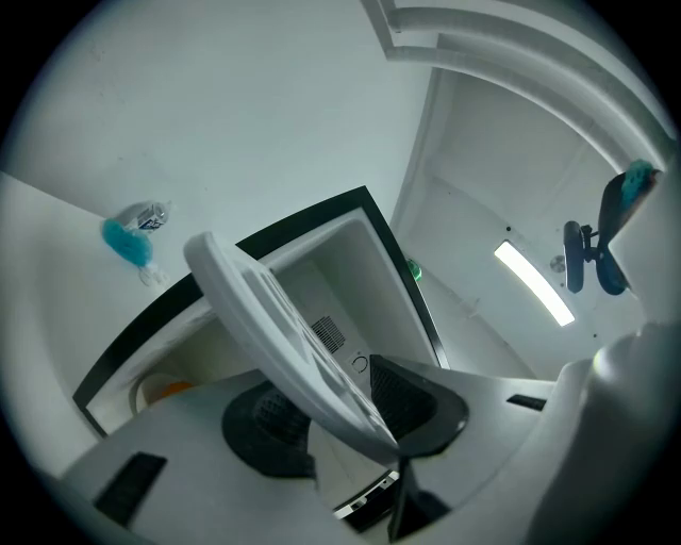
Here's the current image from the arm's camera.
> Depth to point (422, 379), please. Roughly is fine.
about 61 millimetres
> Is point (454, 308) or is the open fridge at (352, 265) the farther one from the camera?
point (454, 308)
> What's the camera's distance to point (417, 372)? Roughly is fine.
about 67 millimetres
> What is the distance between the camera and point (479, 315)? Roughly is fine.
about 2187 millimetres
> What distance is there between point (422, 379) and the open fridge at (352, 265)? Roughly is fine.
about 184 millimetres
